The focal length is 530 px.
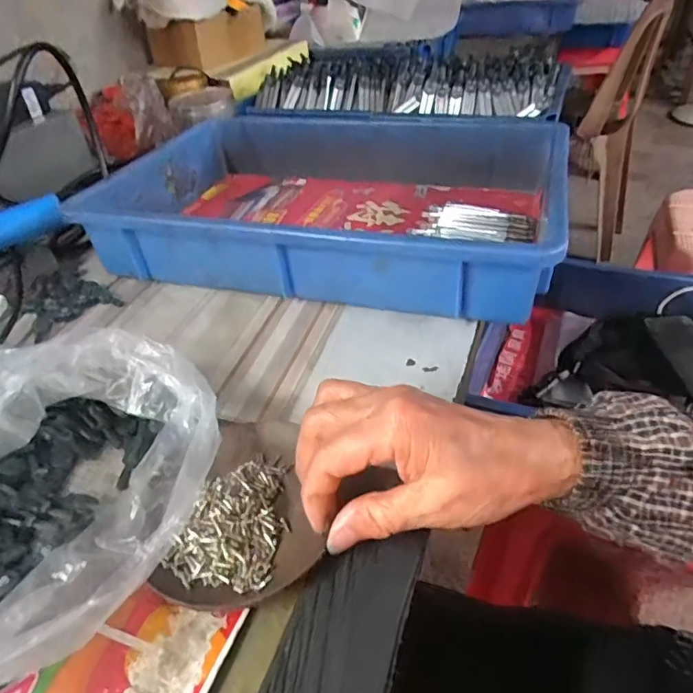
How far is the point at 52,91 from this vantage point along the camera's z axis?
0.660m

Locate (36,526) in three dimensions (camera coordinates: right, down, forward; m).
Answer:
(-0.175, 0.101, 0.301)

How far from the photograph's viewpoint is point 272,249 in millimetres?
434

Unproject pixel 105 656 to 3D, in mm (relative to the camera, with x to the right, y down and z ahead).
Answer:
(-112, 145, 249)

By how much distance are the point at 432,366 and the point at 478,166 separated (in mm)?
328

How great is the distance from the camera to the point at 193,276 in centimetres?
49.8

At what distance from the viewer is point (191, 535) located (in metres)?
0.280

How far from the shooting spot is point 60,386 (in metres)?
0.340

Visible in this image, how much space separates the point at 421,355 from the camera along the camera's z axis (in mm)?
407

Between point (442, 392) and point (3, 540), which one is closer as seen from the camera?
point (3, 540)

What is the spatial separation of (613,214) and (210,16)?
4.957ft

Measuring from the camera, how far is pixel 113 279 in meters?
0.531

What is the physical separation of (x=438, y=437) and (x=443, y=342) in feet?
0.616

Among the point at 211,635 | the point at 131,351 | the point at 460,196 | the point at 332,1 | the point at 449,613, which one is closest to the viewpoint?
the point at 211,635

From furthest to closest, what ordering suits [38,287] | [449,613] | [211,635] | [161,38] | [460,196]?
[161,38] → [460,196] → [38,287] → [449,613] → [211,635]

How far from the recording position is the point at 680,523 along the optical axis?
0.879ft

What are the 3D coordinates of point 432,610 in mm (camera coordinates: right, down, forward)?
(67, 204, 414)

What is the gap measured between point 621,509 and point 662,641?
0.181 m

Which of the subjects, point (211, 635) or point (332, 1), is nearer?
point (211, 635)

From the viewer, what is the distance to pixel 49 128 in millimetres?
620

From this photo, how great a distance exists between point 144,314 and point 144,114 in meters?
0.352

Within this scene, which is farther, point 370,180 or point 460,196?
point 370,180

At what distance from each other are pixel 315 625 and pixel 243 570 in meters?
0.044
